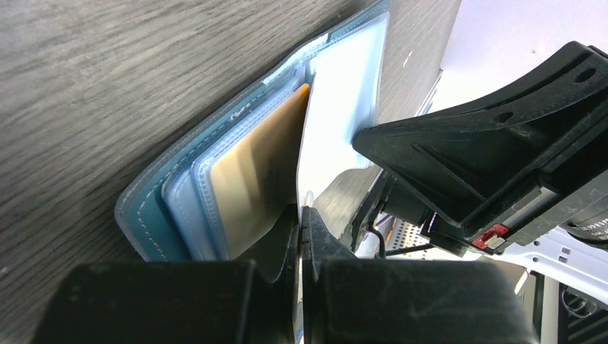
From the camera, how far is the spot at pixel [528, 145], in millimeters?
153mm

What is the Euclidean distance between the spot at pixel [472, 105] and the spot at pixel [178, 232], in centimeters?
16.2cm

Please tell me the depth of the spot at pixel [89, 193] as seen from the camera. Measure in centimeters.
6.7cm

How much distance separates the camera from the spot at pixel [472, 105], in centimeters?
17.0cm

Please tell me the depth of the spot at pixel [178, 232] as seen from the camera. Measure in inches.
3.3in

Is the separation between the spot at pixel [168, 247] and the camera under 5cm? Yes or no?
no

